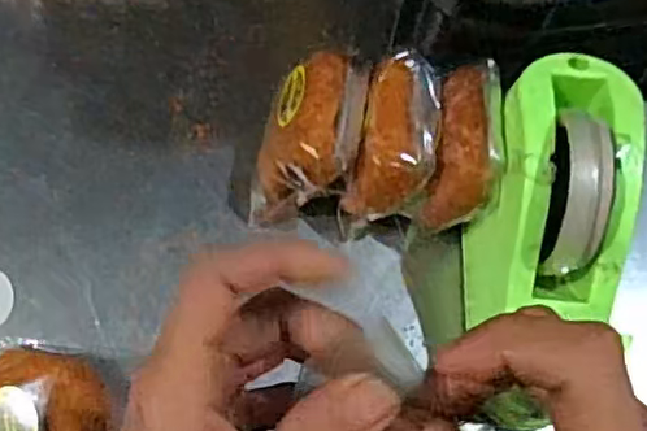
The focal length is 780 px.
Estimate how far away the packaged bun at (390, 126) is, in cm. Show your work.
Edge pixels: (412, 52), (371, 222)
Real size ≈ 10.9 cm
Size in the image = √((412 - 371)² + (222 - 52)²) = 175 px
Distance from the camera = focal length · real size / size in the image = 780 · 10.9 / 175 = 48.6 cm
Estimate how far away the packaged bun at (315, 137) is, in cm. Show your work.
Edge pixels: (326, 49), (292, 219)
Real size ≈ 11.0 cm
Size in the image = √((326 - 292)² + (219 - 49)²) = 173 px
Distance from the camera = focal length · real size / size in the image = 780 · 11.0 / 173 = 49.6 cm
